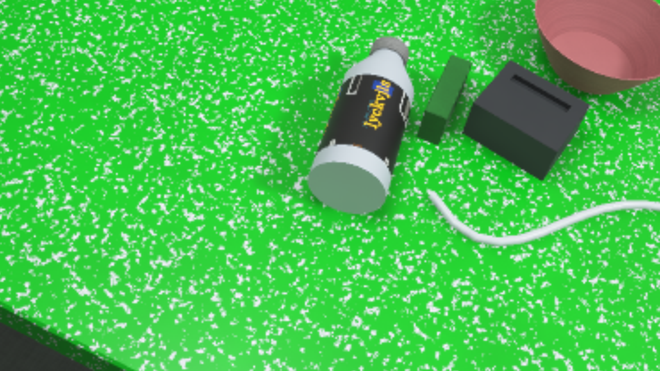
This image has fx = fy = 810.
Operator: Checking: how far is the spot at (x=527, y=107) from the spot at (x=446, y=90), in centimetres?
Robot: 6
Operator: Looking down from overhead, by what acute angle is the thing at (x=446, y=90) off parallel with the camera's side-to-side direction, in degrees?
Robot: 67
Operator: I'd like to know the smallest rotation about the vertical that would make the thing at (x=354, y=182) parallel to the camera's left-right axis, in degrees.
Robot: 75
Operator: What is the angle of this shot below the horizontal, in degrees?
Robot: 54
